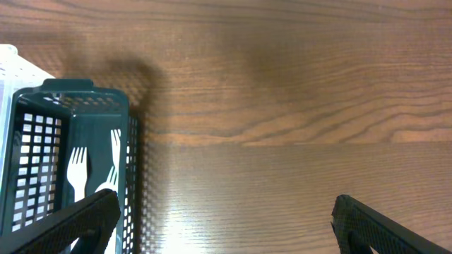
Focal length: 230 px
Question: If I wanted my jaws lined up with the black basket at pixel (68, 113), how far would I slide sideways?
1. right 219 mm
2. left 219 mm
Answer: 2

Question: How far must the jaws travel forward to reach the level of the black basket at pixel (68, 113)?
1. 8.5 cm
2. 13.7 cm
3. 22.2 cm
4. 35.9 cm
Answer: 3

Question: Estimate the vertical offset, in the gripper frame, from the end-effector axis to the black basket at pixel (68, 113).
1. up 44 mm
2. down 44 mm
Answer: 2

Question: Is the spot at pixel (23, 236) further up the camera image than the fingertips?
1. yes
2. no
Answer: 2

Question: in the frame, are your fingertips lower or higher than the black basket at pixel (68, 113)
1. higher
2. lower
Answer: 2

